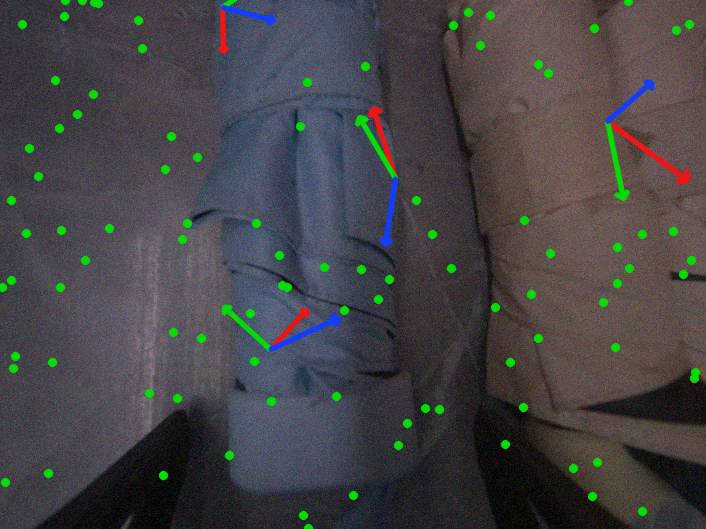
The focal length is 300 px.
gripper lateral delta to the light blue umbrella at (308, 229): left: 0.8 cm
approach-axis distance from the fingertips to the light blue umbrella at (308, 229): 1.1 cm
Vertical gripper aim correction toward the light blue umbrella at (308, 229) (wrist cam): up
